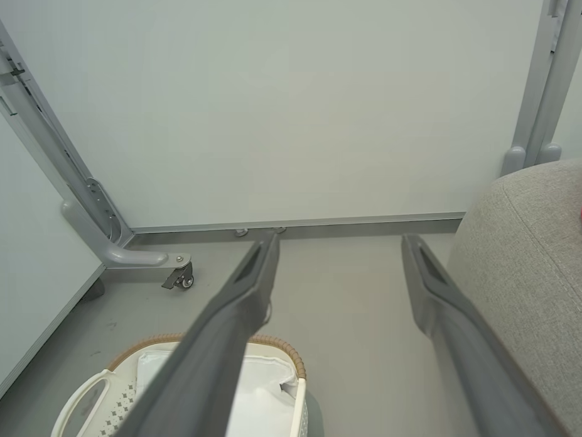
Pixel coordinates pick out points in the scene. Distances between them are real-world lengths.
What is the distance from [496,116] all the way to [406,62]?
20.7 centimetres

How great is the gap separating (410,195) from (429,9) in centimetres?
36.3

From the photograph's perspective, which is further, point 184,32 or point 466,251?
point 184,32

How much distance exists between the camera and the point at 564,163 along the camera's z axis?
1.049ft

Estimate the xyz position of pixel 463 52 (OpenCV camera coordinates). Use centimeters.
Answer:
(30.1, -29.1, 49.6)

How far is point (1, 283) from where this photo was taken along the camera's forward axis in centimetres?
58.0

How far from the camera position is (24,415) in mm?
613

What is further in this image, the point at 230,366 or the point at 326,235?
the point at 326,235

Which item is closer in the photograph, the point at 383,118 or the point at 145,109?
the point at 383,118

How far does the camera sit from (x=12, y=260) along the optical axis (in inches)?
23.64

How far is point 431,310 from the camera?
7.6 centimetres

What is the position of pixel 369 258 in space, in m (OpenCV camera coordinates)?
(0.193, 0.097, 0.735)

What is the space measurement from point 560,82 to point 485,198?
35.4 cm

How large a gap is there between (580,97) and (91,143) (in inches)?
40.26

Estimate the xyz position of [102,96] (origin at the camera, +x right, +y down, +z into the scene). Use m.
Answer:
(-0.388, -0.253, 0.673)

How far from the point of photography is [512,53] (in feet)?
1.57

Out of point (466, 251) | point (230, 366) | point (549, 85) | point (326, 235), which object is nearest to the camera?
point (230, 366)

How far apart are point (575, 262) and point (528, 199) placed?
96 millimetres

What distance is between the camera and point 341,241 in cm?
80.2

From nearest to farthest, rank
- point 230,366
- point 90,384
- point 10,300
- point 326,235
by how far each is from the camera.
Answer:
1. point 230,366
2. point 90,384
3. point 10,300
4. point 326,235

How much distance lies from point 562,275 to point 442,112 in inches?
16.79

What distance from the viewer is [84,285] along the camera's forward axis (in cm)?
73.9

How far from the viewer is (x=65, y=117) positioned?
2.358 feet
